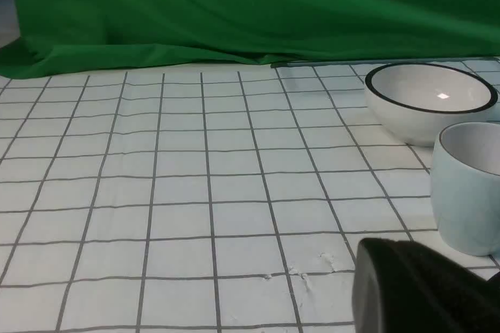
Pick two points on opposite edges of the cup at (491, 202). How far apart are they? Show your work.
True size ≈ 9.0 cm
Edge pixels: (491, 123), (491, 253)
Apparent size = 253 − 123 = 130 px
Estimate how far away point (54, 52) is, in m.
0.62
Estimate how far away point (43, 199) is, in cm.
40.2
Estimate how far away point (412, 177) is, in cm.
41.9
